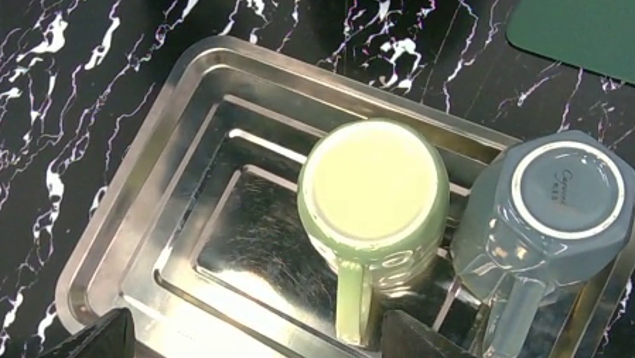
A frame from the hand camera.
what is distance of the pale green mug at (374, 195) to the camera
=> I'd say 0.293 m.
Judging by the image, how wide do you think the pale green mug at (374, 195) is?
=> About 0.074 m across.
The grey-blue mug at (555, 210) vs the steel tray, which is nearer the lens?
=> Going with the grey-blue mug.
